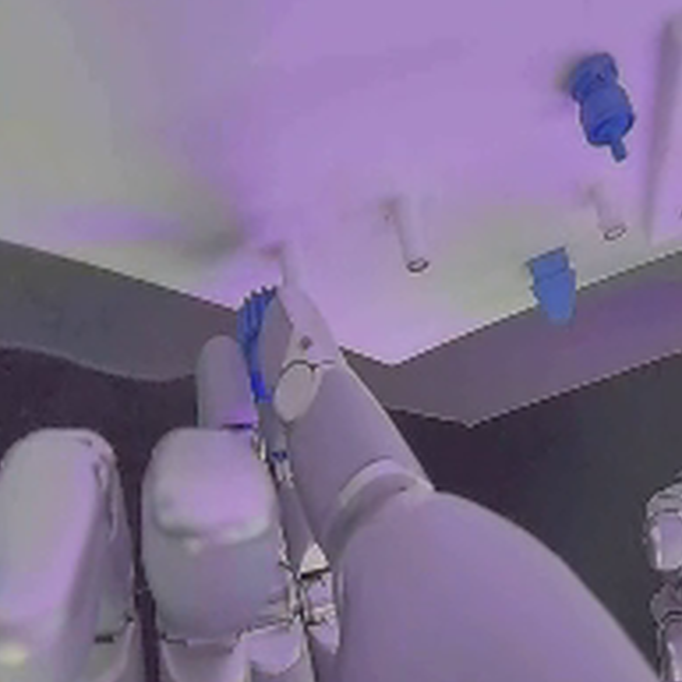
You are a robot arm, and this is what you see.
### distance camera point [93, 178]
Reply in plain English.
From the viewpoint of this photo, point [93, 178] is 11.1cm away.

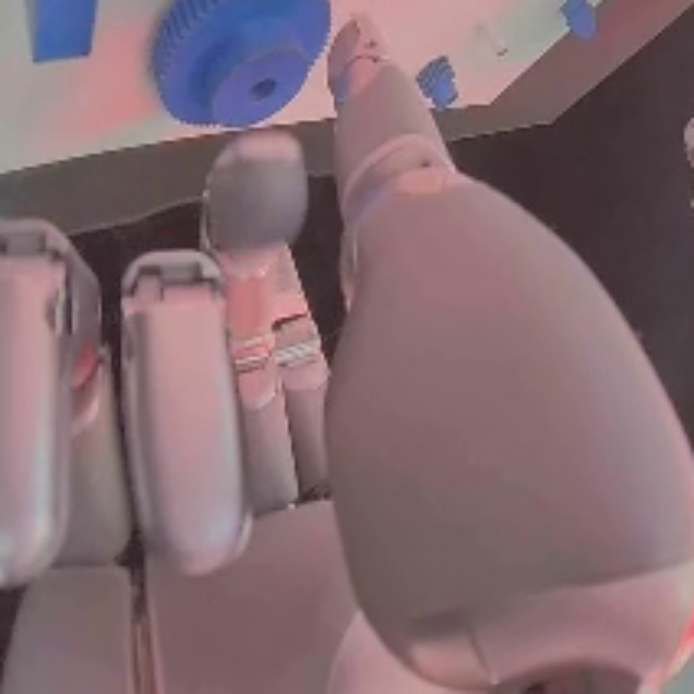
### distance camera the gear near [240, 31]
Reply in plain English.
From the viewpoint of this photo, the gear near [240, 31] is 10.6cm away.

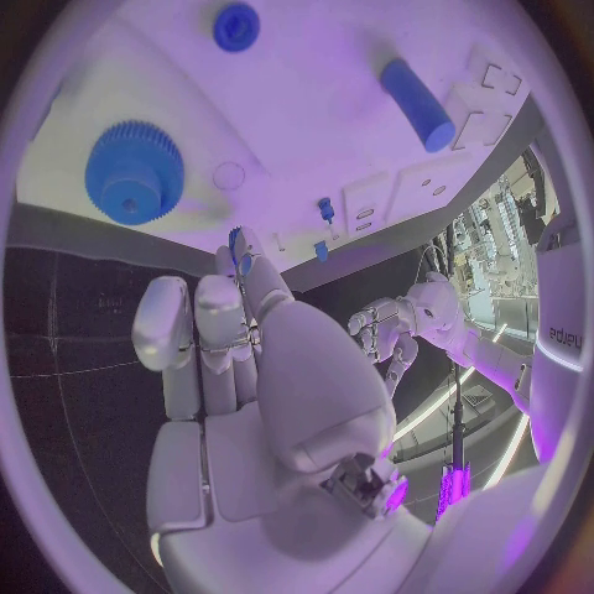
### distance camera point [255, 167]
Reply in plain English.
From the viewpoint of this photo, point [255, 167] is 10.2cm away.

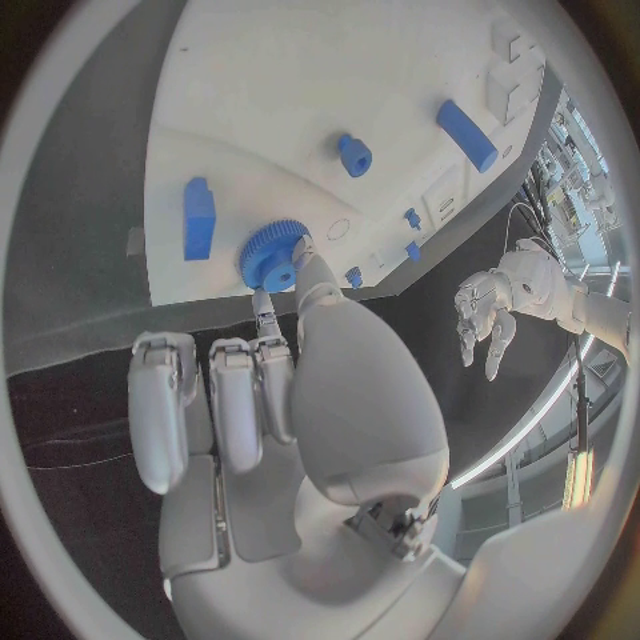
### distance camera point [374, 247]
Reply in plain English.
From the viewpoint of this photo, point [374, 247] is 22.0cm away.

